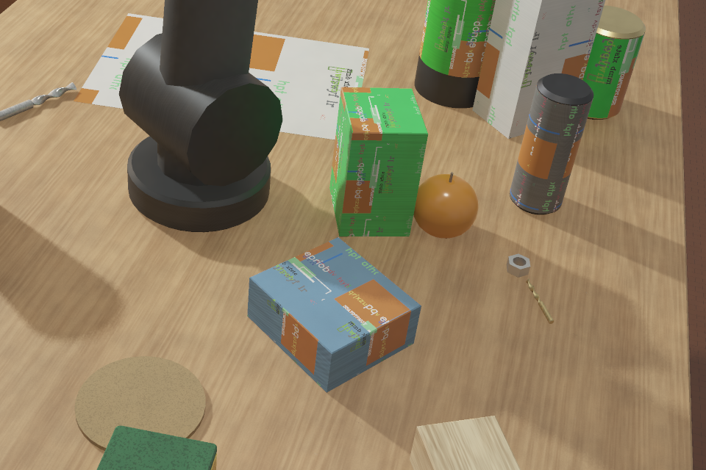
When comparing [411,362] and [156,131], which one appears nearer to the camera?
[411,362]

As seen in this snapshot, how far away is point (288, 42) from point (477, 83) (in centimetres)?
24.4

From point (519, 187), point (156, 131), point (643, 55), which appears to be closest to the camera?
point (156, 131)

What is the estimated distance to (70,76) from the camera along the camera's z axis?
110.4 centimetres

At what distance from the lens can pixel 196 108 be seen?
843 millimetres

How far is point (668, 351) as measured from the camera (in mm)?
863

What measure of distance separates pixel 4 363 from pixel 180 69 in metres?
0.278

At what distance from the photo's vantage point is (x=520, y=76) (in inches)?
41.50

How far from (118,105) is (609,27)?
533 millimetres

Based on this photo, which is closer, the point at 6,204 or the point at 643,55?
the point at 6,204

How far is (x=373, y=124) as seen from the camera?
87.8 centimetres

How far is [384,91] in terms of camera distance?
3.029ft

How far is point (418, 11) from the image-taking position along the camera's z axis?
51.95 inches

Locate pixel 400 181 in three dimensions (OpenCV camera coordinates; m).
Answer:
(0.043, -0.048, 0.905)

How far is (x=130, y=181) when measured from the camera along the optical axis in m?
0.925

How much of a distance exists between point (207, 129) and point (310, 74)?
0.333 m

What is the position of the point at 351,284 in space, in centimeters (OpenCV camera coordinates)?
(-0.1, 4.0, 82.0)
